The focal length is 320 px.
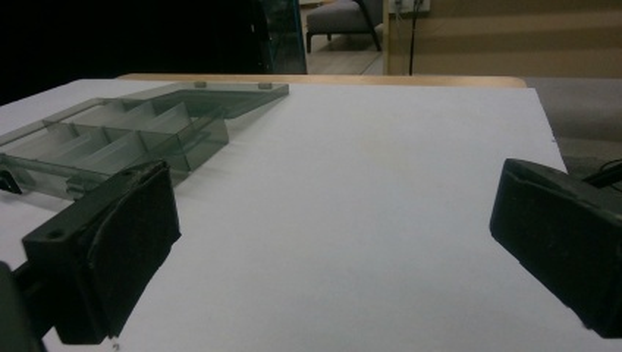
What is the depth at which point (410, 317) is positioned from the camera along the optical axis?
15.6 centimetres

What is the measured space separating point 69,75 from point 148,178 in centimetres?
95.7

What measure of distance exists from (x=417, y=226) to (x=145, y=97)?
1.394ft

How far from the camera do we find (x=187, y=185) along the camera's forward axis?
0.28 meters

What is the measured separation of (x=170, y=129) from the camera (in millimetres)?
319

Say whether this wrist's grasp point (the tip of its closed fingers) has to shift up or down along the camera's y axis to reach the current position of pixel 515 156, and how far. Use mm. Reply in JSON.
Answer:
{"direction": "up", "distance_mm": 25}

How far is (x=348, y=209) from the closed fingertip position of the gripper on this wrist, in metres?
0.12

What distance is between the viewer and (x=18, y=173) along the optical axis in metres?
0.28

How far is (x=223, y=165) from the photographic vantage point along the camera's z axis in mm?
300

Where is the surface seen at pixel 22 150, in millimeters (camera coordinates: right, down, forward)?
(-260, -24, 286)

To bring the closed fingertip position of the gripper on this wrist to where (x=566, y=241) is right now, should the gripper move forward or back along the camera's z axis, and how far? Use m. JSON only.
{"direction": "back", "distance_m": 0.044}

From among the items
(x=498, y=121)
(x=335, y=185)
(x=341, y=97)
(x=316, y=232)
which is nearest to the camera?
(x=316, y=232)

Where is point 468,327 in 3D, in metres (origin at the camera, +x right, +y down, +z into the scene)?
(0.075, 0.071, 0.149)

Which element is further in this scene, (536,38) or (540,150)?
(536,38)

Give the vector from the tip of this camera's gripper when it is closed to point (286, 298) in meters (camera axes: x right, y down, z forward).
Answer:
(-0.022, 0.058, 0.061)

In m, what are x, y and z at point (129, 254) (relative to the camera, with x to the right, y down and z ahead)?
(-0.039, 0.017, 0.069)

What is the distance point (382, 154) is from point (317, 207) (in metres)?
0.09

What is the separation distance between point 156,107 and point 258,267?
24.8cm

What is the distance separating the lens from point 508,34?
4.058 feet

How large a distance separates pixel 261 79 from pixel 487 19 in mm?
1125

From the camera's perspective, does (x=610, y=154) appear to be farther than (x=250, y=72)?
No

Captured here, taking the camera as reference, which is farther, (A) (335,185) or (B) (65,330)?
(A) (335,185)

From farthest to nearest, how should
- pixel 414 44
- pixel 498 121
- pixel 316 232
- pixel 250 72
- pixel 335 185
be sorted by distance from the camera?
pixel 250 72, pixel 414 44, pixel 498 121, pixel 335 185, pixel 316 232

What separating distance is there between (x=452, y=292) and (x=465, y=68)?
1.45m

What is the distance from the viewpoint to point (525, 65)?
1.27 m

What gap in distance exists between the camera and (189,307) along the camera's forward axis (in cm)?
17.6

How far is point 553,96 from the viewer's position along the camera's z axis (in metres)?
1.48
